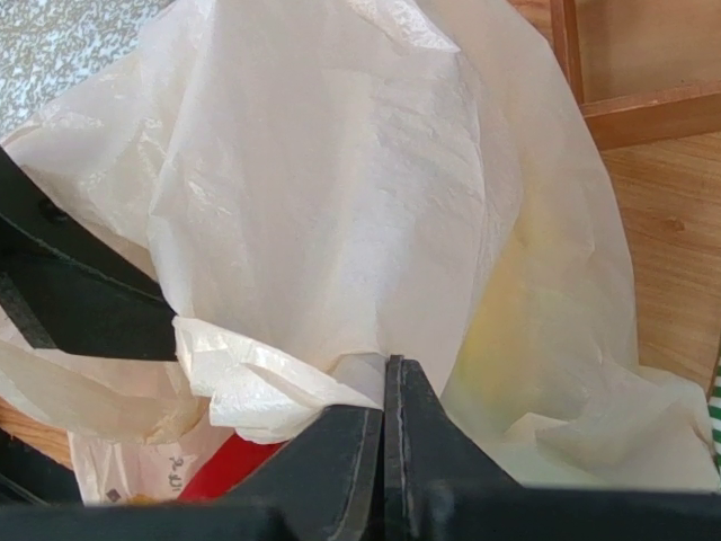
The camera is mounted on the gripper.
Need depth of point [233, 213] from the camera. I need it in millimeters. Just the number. 163
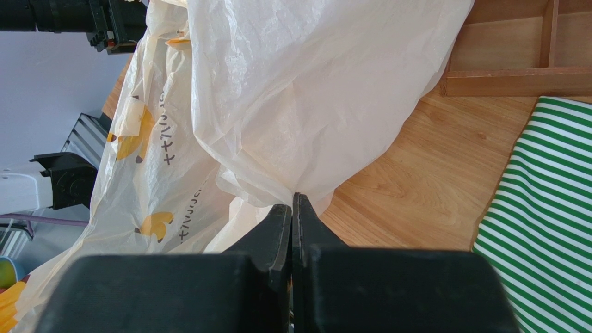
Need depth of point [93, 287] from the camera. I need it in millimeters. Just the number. 32
